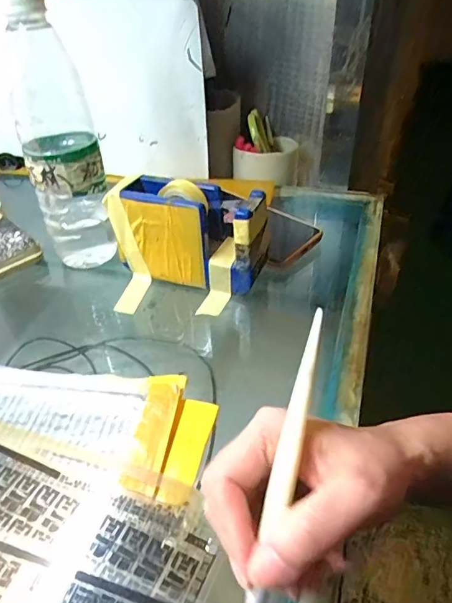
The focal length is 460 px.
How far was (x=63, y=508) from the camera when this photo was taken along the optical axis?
25.2 cm

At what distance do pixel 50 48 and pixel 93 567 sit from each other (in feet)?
1.219

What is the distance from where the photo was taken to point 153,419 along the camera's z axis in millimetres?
298

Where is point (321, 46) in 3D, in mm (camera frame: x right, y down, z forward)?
(109, -292, 548)

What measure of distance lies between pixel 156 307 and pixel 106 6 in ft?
1.211

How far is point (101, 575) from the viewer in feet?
0.734

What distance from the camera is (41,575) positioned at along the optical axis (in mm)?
224

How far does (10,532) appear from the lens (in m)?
0.242

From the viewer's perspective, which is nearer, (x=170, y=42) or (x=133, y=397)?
(x=133, y=397)

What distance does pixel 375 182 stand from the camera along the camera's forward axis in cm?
75.5

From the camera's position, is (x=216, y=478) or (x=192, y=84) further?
(x=192, y=84)

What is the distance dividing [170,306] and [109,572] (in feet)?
1.519

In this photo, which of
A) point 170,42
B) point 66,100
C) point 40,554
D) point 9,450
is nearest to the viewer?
point 40,554

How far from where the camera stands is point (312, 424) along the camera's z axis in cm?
21.9

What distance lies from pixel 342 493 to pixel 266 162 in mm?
477

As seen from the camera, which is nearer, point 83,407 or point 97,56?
point 83,407

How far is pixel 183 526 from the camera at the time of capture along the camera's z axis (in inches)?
9.63

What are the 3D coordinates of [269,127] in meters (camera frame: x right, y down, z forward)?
(0.059, -0.239, 0.649)

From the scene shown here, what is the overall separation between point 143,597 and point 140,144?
521mm

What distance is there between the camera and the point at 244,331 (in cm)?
43.4

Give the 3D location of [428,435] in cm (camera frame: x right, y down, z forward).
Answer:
(10.7, 7.1, 24.4)

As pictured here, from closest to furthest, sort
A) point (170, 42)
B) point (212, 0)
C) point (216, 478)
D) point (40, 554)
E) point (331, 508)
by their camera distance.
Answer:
point (331, 508) < point (216, 478) < point (40, 554) < point (170, 42) < point (212, 0)

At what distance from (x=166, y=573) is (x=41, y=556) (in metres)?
0.066
